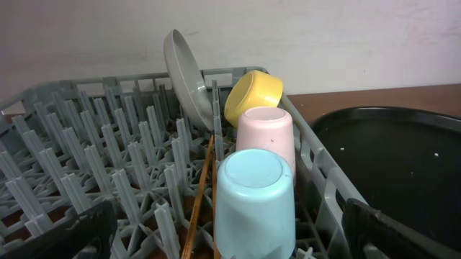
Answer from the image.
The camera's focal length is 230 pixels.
**Need to know: does aligning with the yellow bowl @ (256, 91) require a leftward move of the jaws? Write 1 for yes and 0 for no.**
0

**For the fingertips to meet the light-blue cup @ (255, 234), what sideways, vertical and forward/back shift is required?**
1.8 centimeters right, then 6.7 centimeters down, then 4.5 centimeters forward

**Please report the left/right offset of the pink cup @ (264, 130) from the gripper.**
3.4 centimeters right

